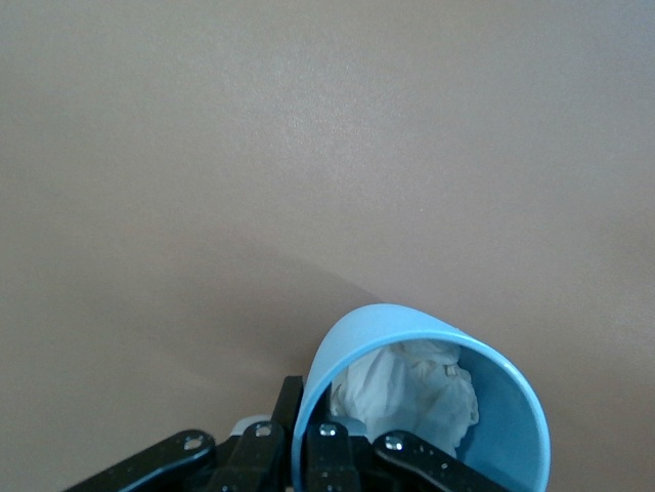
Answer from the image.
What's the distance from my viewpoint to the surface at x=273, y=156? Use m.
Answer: 0.218
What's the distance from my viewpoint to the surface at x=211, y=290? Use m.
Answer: 0.225
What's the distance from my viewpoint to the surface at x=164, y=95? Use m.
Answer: 0.218
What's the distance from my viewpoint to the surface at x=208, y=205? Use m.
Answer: 0.221
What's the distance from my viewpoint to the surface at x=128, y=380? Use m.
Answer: 0.230
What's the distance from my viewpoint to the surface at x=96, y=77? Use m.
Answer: 0.218
